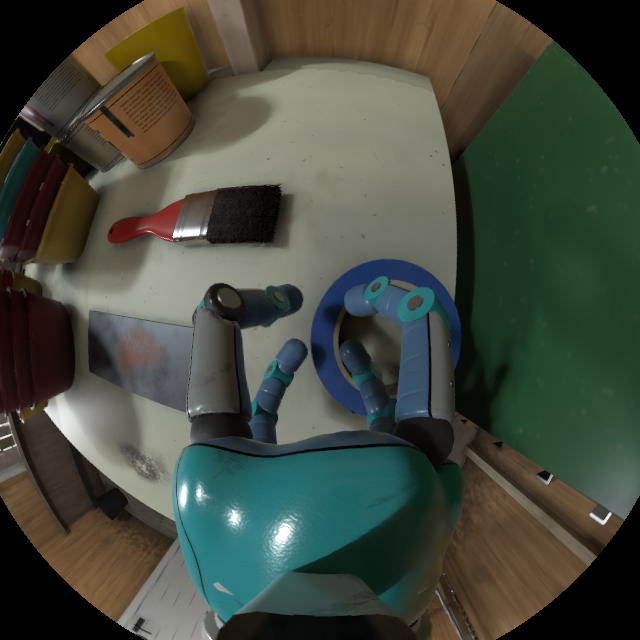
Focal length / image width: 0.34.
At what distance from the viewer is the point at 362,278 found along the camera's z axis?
0.468 ft

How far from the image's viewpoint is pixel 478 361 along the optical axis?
0.233 meters

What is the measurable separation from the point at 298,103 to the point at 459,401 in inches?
17.52

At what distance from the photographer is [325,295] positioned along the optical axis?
0.143 meters

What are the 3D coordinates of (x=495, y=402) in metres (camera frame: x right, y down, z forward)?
(0.200, 0.094, 0.182)

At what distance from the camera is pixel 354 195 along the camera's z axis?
16.9 cm

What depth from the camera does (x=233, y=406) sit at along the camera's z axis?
45mm

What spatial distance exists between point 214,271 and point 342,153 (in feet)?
0.538

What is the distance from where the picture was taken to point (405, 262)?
142mm

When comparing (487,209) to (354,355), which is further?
(487,209)

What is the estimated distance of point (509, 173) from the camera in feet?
0.541

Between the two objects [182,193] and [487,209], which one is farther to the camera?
[487,209]

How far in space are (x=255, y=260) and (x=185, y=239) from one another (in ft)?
0.222

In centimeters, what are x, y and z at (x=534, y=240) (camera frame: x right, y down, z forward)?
(23.0, -8.5, 14.4)

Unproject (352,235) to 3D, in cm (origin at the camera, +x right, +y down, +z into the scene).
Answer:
(2.6, -6.9, 16.8)

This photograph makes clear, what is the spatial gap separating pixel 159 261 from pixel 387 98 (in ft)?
1.103

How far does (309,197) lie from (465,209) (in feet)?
0.979

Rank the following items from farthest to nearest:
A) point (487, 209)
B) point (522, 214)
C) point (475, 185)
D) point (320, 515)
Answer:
1. point (475, 185)
2. point (487, 209)
3. point (522, 214)
4. point (320, 515)

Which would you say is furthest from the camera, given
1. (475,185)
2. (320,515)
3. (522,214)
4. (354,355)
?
(475,185)

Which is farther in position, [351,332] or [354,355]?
[351,332]

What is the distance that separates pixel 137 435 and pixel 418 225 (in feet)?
1.216

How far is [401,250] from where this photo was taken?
0.168 m

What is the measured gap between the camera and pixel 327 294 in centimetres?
14.3
